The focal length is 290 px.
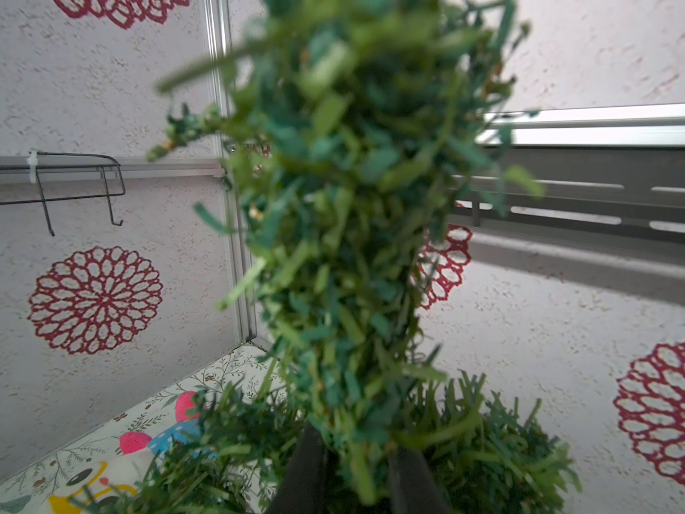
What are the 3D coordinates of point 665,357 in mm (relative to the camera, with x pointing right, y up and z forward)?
(323, -94, 271)

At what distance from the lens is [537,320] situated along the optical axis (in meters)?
0.336

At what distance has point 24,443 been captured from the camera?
46.2cm

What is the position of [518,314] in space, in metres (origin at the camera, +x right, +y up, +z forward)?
(0.220, -0.066, 0.347)

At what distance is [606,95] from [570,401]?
315 millimetres

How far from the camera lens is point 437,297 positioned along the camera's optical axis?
41.0 centimetres

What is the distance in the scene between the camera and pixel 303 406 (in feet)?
0.251

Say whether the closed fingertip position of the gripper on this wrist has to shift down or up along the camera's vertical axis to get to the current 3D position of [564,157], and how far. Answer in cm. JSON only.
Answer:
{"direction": "up", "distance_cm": 13.4}

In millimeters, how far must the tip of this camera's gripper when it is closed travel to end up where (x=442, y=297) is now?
340

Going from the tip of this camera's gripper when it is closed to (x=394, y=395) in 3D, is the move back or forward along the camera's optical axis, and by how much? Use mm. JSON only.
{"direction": "back", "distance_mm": 26}

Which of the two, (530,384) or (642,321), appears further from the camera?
(530,384)

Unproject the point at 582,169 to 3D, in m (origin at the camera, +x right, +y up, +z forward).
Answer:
(0.209, 0.071, 0.237)

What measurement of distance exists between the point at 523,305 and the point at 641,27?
266 millimetres

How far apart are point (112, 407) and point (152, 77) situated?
541mm

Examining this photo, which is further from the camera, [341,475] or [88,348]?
[88,348]

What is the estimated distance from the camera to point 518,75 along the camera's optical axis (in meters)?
0.287

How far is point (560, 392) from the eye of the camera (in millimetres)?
338

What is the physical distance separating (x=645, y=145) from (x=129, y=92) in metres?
0.657

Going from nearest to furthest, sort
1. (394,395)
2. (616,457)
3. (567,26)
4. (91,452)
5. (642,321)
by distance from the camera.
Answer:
1. (394,395)
2. (567,26)
3. (642,321)
4. (616,457)
5. (91,452)

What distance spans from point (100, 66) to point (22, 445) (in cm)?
54.1

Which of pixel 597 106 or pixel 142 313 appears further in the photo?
pixel 142 313

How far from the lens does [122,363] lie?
54.2 centimetres

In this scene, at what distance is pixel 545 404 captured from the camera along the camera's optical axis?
0.352 metres

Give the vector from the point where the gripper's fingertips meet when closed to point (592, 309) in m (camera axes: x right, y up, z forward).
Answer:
(0.267, -0.005, 0.204)

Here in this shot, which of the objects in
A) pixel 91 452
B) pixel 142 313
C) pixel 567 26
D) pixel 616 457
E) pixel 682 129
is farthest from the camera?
pixel 142 313

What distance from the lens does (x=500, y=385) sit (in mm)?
381
